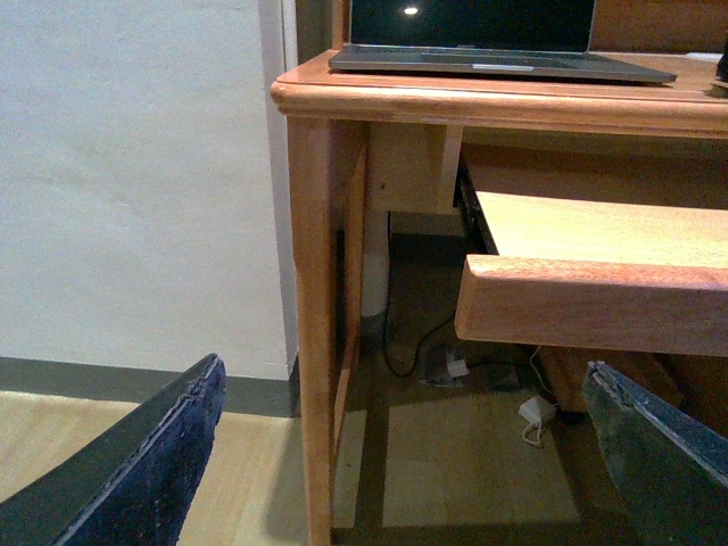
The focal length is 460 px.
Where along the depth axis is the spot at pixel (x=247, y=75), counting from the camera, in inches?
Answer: 24.7 in
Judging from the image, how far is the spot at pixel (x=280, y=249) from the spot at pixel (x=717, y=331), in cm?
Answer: 62.4 cm
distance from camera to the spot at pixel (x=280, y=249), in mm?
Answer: 766 mm
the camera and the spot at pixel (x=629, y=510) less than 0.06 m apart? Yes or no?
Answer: no
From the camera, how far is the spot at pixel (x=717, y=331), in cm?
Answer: 24.2 cm
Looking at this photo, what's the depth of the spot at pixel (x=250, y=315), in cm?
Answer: 84.4 cm
